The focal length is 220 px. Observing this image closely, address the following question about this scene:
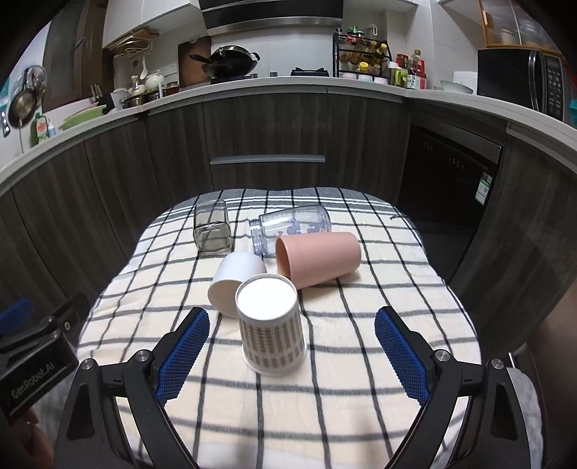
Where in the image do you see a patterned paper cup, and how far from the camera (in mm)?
(271, 325), 161 mm

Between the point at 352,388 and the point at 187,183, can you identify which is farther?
the point at 187,183

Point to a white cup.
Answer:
[236,281]

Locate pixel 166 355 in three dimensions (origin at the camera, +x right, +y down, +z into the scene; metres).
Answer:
(-0.050, 0.042, 0.070)

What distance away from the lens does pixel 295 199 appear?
0.511 metres

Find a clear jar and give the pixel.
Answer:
[292,229]

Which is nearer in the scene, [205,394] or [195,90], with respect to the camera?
[205,394]

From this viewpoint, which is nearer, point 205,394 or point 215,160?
point 205,394

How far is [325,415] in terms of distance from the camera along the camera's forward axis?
0.551 feet

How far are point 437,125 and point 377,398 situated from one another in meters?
0.852

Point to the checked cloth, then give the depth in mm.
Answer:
[361,361], 214 mm

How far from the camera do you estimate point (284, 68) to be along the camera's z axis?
1124 mm

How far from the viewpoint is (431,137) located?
0.652 m

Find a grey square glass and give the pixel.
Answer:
(212, 231)

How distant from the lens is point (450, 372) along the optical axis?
5.5 centimetres

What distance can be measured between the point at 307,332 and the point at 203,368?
0.417ft

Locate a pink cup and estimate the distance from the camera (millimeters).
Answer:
(319, 258), 269 millimeters

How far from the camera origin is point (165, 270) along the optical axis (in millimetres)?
326

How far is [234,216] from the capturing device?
1.506 ft

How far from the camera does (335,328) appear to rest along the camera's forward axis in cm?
25.0

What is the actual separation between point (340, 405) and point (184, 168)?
48.58 inches

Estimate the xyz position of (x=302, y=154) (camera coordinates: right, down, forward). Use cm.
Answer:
(5.1, -44.8, 99.5)

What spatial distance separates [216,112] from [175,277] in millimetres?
904
